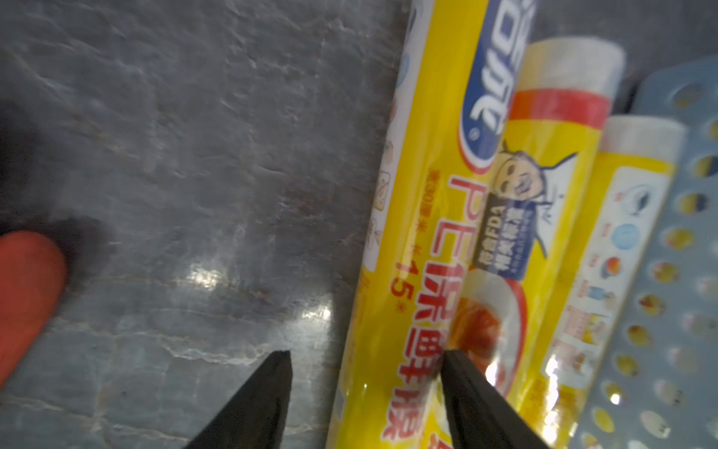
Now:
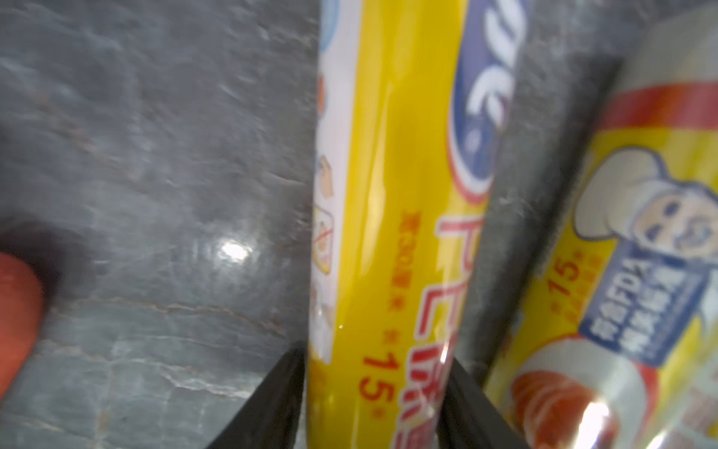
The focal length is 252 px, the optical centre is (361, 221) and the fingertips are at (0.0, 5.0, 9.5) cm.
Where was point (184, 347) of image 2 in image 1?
[183, 317]
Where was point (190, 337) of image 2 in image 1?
[189, 308]
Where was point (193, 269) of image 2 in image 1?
[194, 247]
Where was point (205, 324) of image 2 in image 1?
[202, 296]
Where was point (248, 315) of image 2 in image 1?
[240, 286]
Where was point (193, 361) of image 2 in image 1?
[191, 331]
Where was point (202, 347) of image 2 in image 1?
[199, 317]
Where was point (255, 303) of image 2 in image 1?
[246, 274]
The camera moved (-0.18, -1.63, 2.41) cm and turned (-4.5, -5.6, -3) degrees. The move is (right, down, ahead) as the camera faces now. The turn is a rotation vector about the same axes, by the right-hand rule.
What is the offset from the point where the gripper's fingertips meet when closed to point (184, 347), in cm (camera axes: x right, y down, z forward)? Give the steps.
Match in image 1: (183, 317)
Lens distortion: small
Corrected for the turn = (183, 317) rotated by (4.5, 5.6, 3) degrees = (217, 282)
Shift in y = 282 - 347 = -65 px
Pixels from centre = 282 - 221 = 61 px
Depth = (focal length × move down - pixels from centre × move ahead) / shift = (252 × (-1.63) - 61 × 2.41) / (-65) = (-410.76 - 147.01) / (-65) = -557.77 / (-65) = 8.6 cm
Right of the camera ≈ -6.0 cm
Down from the camera ≈ 4.0 cm
Offset = (right, down, depth) - fingertips = (-6.0, 4.0, 8.6) - (0.0, 5.0, 9.5) = (-6.0, -1.0, -0.9) cm
Would the fingertips close on that exact spot? no
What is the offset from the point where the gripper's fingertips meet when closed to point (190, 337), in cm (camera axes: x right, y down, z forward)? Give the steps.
Match in image 1: (189, 308)
Lens distortion: small
Corrected for the turn = (189, 308) rotated by (4.5, 5.6, 3) degrees = (223, 274)
Shift in y = 274 - 337 = -63 px
Pixels from centre = 274 - 221 = 53 px
Depth = (focal length × move down - pixels from centre × move ahead) / shift = (252 × (-1.63) - 53 × 2.41) / (-63) = (-410.76 - 127.73) / (-63) = -538.49 / (-63) = 8.5 cm
Right of the camera ≈ -5.8 cm
Down from the camera ≈ 3.7 cm
Offset = (right, down, depth) - fingertips = (-5.8, 3.7, 8.5) - (0.0, 5.0, 9.5) = (-5.8, -1.3, -1.0) cm
Would the fingertips close on that exact spot? no
